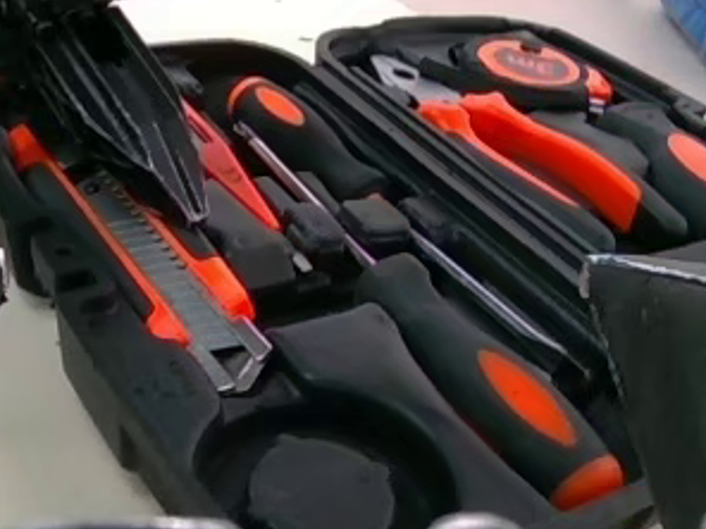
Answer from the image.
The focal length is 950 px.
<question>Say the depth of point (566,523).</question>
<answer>20.1 centimeters</answer>
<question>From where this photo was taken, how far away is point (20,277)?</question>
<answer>25.8 centimeters</answer>
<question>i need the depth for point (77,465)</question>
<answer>21.9 centimeters</answer>
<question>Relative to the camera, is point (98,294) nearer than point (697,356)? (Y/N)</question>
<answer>N</answer>
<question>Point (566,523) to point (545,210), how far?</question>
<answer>13.2 centimeters</answer>
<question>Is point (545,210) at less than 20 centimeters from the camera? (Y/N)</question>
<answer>N</answer>
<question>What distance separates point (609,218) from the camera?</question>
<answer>33.4 centimeters</answer>
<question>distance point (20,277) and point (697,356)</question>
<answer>21.1 centimeters</answer>
